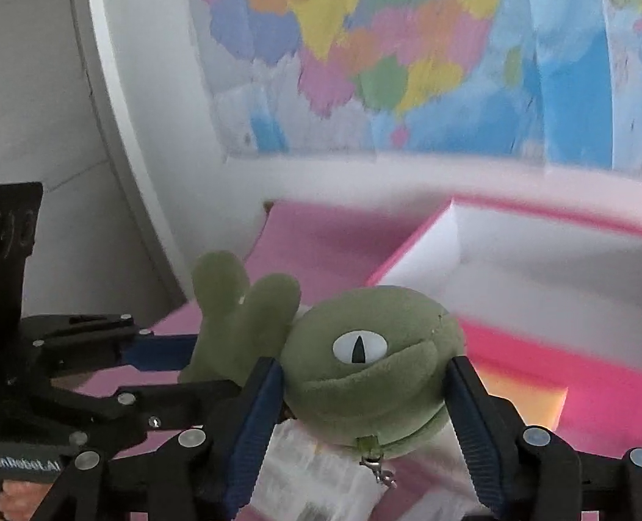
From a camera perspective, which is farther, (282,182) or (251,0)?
(282,182)

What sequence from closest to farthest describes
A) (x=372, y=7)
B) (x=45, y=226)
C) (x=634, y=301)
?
(x=634, y=301) < (x=372, y=7) < (x=45, y=226)

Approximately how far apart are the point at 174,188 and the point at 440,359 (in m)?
1.262

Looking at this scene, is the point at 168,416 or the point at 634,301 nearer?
the point at 168,416

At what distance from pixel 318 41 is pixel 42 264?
125.4 centimetres

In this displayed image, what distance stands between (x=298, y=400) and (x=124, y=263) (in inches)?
58.17

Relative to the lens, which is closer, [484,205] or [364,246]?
[484,205]

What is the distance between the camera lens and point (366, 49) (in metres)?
0.434

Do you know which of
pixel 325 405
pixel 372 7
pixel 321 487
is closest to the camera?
pixel 325 405

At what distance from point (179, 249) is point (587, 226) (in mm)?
1457

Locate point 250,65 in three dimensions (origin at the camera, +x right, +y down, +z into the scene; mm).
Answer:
(-138, -357, 619)

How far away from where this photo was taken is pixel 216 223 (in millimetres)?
1062

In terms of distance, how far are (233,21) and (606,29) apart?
2.005ft

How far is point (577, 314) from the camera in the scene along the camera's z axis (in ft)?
1.054

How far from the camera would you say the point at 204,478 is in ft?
0.211

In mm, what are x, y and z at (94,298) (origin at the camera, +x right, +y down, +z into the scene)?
(-901, 141, 1292)

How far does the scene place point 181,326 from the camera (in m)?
0.528

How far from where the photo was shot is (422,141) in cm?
45.0

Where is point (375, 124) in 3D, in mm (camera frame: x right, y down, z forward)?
(71, -187, 490)

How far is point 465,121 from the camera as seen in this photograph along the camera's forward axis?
0.390 m

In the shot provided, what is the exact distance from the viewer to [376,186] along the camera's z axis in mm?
550

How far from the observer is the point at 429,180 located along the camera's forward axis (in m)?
0.473

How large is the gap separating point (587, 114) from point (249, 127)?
60.0cm
